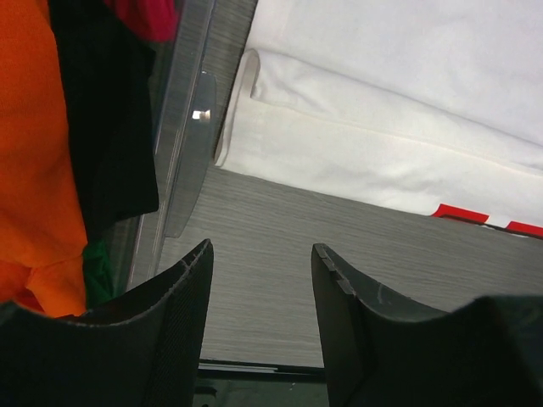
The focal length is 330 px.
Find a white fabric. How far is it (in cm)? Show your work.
Pixel: (310, 127)
Opposite edges: (376, 204), (403, 98)
Apparent span = sqrt((403 - 376)^2 + (204 - 98)^2) = 109 px
Actual span: about 10.0 cm
Depth = focal length * actual span / apparent span = 330 * 10.0 / 109 = 30.3 cm
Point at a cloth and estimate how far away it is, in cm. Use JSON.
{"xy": [106, 64], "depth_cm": 16.6}
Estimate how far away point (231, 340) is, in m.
0.32
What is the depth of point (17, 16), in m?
0.12
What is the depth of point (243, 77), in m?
0.26
